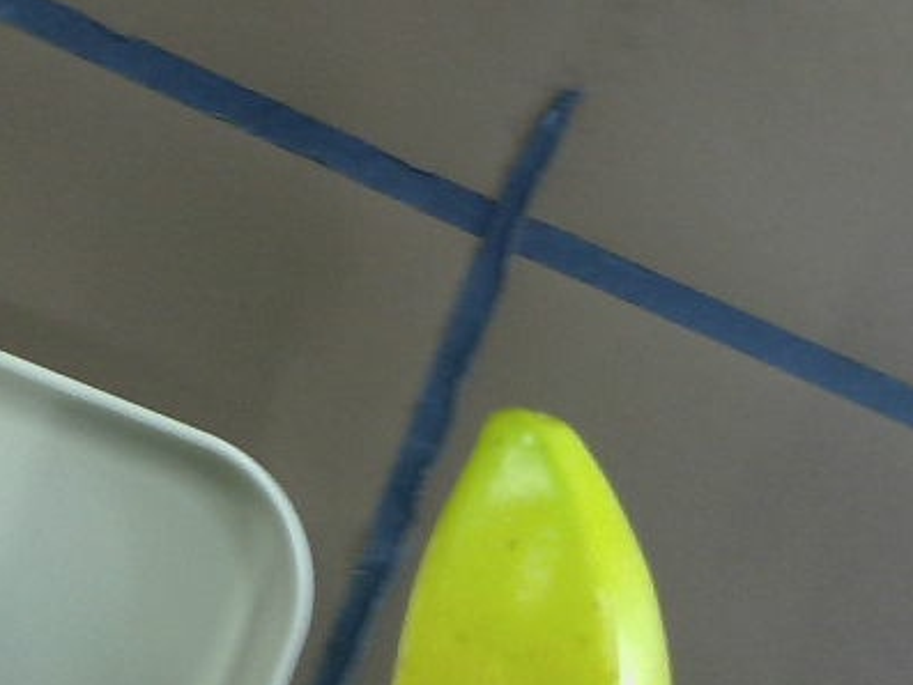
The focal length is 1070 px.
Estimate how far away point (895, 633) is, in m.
0.273
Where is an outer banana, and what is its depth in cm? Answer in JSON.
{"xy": [532, 665], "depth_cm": 14.3}
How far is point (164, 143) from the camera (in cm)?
25.2
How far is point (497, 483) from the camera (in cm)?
16.2
